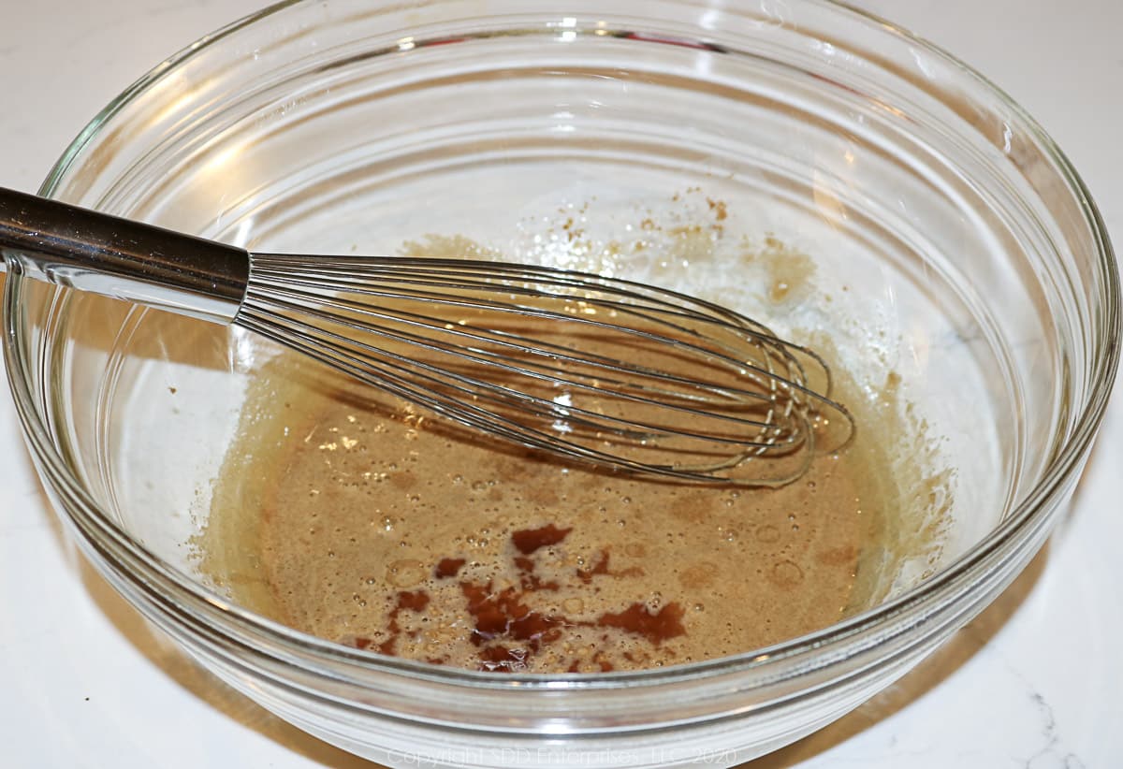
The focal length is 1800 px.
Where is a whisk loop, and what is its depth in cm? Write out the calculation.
Position in the image: (558, 361)
Edges: (248, 290), (850, 425)
Size in pixels = sqrt((850 - 248)^2 + (425 - 290)^2) = 617 px
True size ≈ 15.0 cm
Depth = focal length * true size / size in pixels = 1800 * 15.0 / 617 = 43.8 cm
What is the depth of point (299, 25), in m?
0.439
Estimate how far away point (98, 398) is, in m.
0.399
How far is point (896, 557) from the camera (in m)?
0.399
